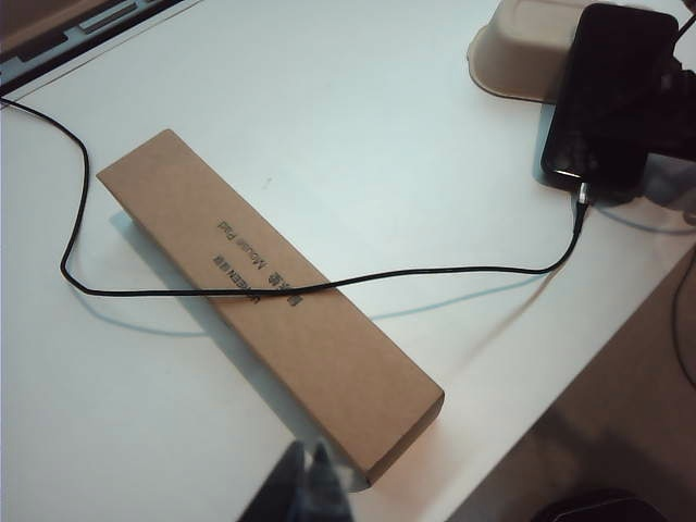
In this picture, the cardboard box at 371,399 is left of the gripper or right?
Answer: The cardboard box at 371,399? right.
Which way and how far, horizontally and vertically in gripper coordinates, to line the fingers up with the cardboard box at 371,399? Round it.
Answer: Move the gripper 2 cm to the right and 13 cm down.
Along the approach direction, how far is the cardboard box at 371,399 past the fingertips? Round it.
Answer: 15 cm.
